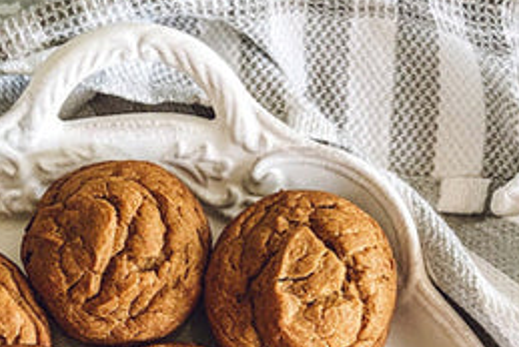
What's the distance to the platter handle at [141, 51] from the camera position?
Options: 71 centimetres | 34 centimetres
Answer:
71 centimetres
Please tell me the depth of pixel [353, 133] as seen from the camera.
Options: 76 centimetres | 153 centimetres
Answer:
76 centimetres
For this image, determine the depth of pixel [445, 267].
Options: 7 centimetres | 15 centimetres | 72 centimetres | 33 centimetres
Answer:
72 centimetres
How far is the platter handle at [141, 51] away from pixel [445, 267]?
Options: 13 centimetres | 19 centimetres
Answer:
13 centimetres
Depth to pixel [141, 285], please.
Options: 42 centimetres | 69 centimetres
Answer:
69 centimetres
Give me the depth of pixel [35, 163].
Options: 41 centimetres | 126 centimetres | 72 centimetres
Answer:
72 centimetres
